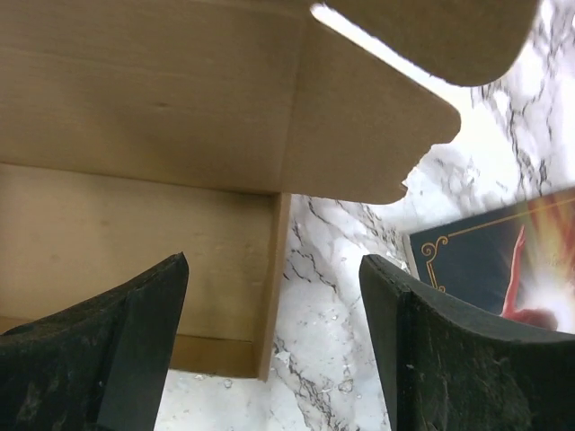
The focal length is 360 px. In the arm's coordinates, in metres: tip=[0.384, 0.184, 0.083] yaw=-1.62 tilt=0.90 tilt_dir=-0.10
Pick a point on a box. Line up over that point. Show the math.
Box: at (166, 123)
Spot straight below the gripper: (269, 252)
Error right in the image ≈ -0.038 m
Error up in the image ≈ 0.050 m
Image right, in the arm's axes = (cos(yaw), sin(yaw)) = (cos(-1.62), sin(-1.62)) = (-0.049, -0.999)
Image up, in the arm's axes = (-sin(yaw), cos(yaw)) = (0.999, -0.049)
Move = error right × image right + error up × image up = -0.038 × (-0.049, -0.999) + 0.050 × (0.999, -0.049) = (0.052, 0.036) m
Goal = tip + move = (0.384, 0.184) + (0.052, 0.036) = (0.436, 0.220) m
Distance to move = √(0.052² + 0.036²) = 0.063 m
Lined up before moving (within 0.02 m)? 0.063 ≥ 0.02, so no
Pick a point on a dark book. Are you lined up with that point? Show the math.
Dark book: at (504, 259)
Spot straight below the gripper: (269, 252)
Error right in the image ≈ 0.142 m
Error up in the image ≈ -0.007 m
Image right, in the arm's axes = (cos(yaw), sin(yaw)) = (cos(-1.62), sin(-1.62)) = (-0.049, -0.999)
Image up, in the arm's axes = (-sin(yaw), cos(yaw)) = (0.999, -0.049)
Move = error right × image right + error up × image up = 0.142 × (-0.049, -0.999) + (-0.007) × (0.999, -0.049) = (-0.014, -0.142) m
Goal = tip + move = (0.384, 0.184) + (-0.014, -0.142) = (0.370, 0.042) m
Distance to move = √((-0.014)² + (-0.142)²) = 0.143 m
Lined up (within 0.02 m)? 0.143 ≥ 0.02, so no
